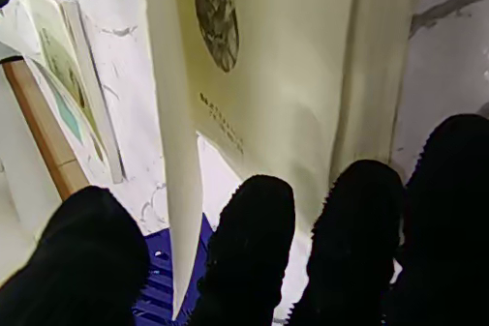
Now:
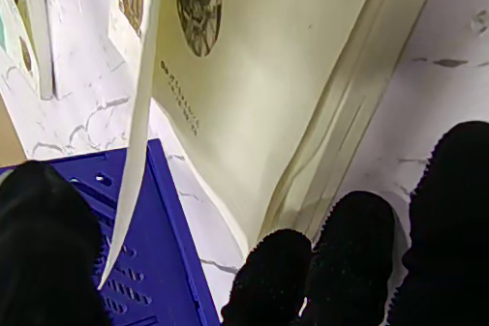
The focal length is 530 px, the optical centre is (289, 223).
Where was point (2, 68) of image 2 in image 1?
[83, 156]
